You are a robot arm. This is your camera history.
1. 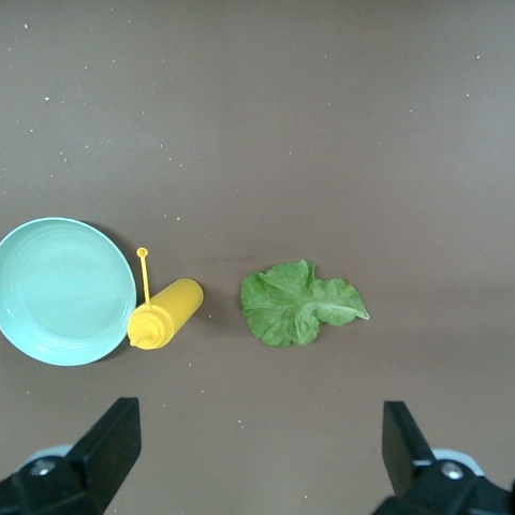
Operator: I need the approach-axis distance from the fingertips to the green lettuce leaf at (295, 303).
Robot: 383 mm
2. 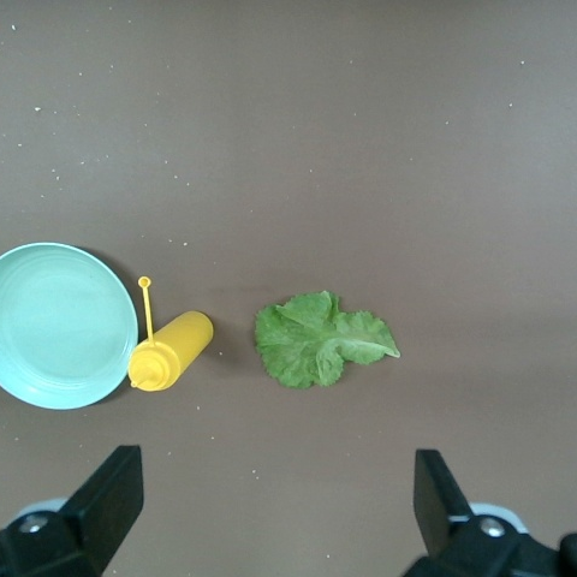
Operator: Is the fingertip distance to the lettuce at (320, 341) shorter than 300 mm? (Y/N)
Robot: N
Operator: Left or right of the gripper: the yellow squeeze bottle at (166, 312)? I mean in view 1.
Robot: left
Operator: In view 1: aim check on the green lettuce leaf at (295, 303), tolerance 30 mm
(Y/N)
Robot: N
